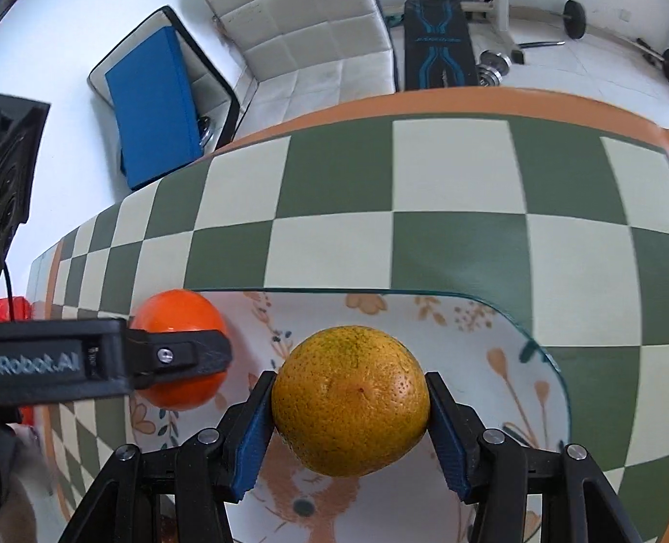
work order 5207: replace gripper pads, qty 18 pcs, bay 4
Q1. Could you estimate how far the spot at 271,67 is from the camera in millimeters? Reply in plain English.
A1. 697 millimetres, roughly.

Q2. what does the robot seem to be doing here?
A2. handling fruit over a plate

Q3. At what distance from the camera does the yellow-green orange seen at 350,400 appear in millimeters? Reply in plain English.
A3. Depth: 84 millimetres.

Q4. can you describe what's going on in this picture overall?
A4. a black gripper is holding a piece of citrus fruit over a decorated plate on a checkered table, with another robot gripper on the left holding a round orange-red object. in the background there's a white padded chair, a blue item on another seat and some weights on the floor.

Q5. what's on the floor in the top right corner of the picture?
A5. a barbell with weights

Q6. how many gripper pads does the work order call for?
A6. 18 pcs

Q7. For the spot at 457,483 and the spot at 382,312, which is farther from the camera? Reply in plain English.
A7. The more distant is the spot at 382,312.

